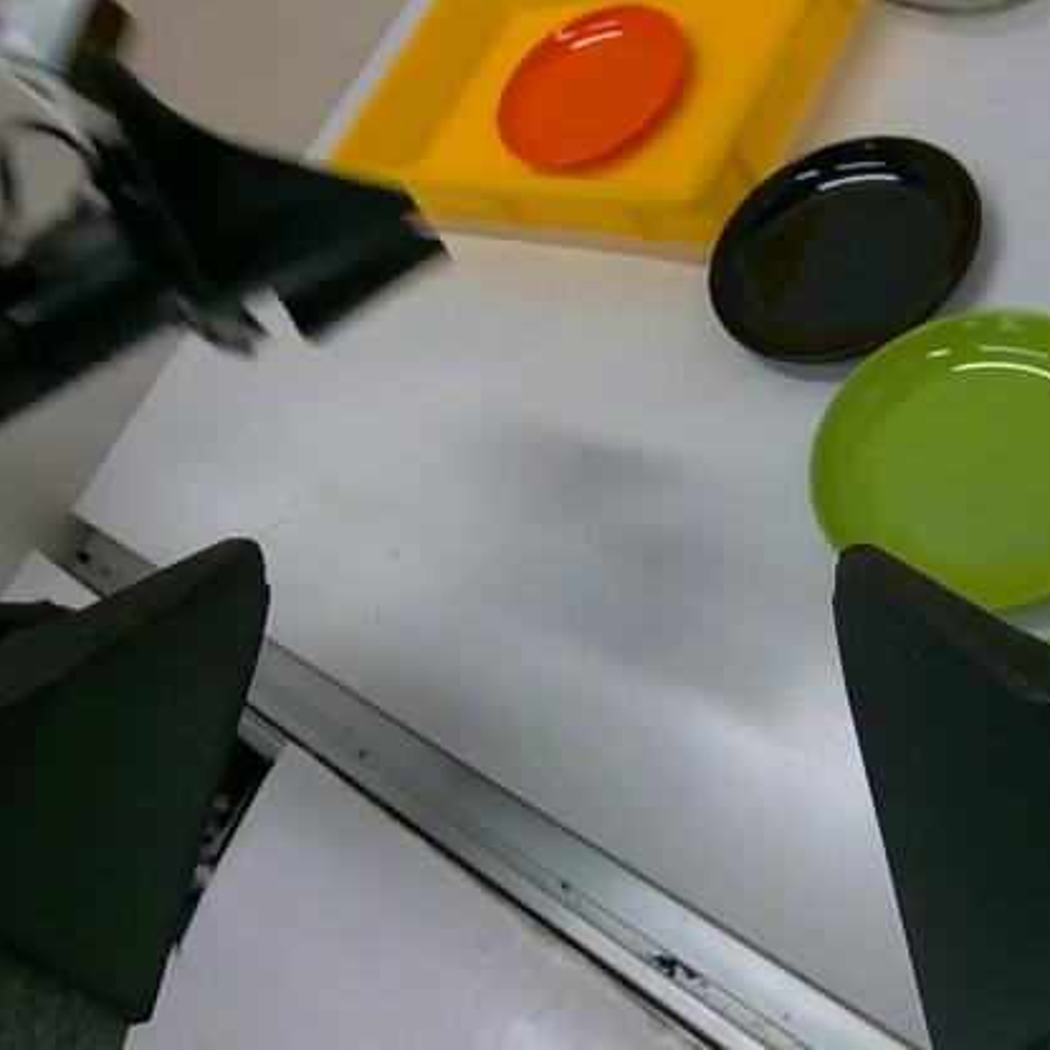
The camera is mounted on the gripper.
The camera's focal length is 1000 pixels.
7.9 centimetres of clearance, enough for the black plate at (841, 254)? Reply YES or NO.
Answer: NO.
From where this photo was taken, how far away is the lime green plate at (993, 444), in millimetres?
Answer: 454 millimetres from the camera.
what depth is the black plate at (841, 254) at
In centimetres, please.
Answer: Around 54.8 centimetres.
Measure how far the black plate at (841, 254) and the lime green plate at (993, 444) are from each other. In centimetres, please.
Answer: Close to 14.7 centimetres.
